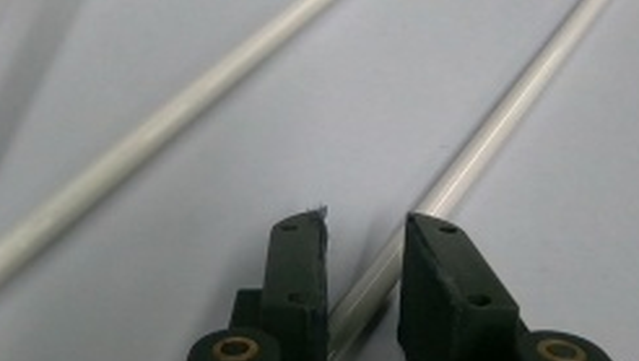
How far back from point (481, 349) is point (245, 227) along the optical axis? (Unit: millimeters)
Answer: 47 millimetres
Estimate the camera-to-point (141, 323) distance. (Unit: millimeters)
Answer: 109 millimetres
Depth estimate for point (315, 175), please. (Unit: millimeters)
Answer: 121 millimetres
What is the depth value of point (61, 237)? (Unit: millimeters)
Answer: 115 millimetres
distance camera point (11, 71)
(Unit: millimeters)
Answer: 127 millimetres
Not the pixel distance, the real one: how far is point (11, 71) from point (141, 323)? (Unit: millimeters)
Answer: 65 millimetres
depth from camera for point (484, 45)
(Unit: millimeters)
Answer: 133 millimetres
